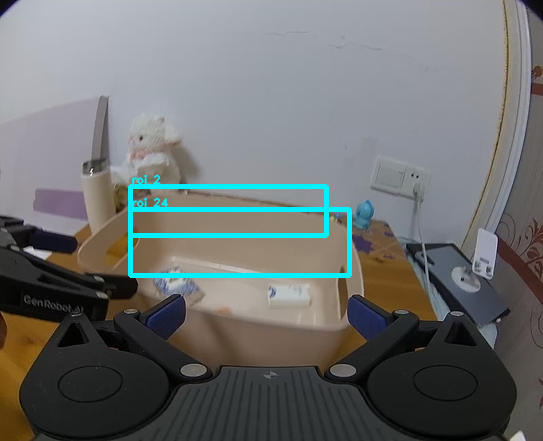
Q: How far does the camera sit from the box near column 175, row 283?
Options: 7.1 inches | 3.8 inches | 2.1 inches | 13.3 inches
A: 13.3 inches
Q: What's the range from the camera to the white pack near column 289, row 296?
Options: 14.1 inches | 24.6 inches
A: 14.1 inches
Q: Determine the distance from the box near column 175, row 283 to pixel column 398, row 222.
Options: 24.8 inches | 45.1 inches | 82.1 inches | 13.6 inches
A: 24.8 inches
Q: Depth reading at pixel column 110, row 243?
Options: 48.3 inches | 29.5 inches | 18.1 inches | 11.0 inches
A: 11.0 inches
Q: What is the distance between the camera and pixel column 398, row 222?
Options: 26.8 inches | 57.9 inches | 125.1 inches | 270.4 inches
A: 26.8 inches
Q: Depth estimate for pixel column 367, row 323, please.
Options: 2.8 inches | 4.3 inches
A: 4.3 inches
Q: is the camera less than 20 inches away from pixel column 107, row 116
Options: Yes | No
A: No
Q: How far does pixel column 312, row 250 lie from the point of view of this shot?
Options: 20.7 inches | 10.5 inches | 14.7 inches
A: 14.7 inches
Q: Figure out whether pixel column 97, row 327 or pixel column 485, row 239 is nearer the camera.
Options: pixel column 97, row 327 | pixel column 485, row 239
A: pixel column 97, row 327
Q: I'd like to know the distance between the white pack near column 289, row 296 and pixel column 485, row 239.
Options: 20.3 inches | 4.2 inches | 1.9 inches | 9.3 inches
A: 20.3 inches
